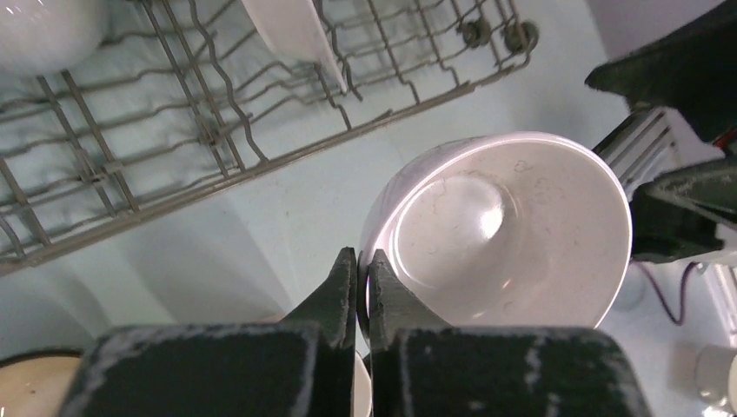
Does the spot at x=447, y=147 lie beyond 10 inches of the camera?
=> Nope
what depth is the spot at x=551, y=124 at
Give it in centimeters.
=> 51.3 centimeters
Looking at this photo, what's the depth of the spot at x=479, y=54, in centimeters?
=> 45.6 centimeters
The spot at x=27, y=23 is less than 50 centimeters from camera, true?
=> Yep
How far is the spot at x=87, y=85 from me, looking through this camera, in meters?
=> 0.271 meters
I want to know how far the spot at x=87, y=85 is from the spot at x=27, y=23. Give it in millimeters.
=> 63 millimeters
